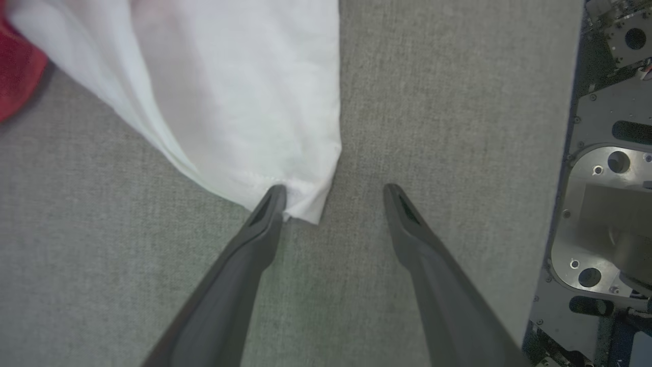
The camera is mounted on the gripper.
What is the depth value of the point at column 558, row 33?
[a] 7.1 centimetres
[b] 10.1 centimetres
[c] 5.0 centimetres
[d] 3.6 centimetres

b

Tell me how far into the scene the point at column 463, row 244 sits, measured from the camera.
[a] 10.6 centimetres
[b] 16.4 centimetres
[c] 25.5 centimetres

a

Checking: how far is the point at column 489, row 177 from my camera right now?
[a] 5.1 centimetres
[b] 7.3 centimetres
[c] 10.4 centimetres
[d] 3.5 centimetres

c

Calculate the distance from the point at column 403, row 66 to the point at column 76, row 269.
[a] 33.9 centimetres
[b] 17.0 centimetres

b

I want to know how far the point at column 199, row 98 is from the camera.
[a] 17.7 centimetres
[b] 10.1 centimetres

b

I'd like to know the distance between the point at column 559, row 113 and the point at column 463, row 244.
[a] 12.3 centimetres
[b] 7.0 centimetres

b

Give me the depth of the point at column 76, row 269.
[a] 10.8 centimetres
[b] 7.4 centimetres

a

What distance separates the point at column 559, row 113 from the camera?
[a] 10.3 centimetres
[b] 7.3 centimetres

a

